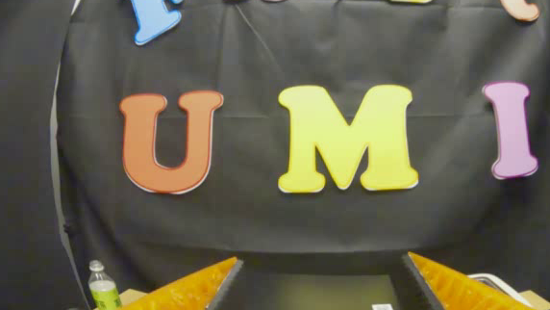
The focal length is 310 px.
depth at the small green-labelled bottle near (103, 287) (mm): 523
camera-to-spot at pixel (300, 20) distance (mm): 800
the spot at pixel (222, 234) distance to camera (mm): 769
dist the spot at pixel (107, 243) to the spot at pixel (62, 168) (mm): 308
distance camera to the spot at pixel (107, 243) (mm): 826
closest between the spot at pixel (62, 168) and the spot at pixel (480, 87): spot at pixel (480, 87)
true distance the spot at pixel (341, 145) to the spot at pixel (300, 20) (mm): 416
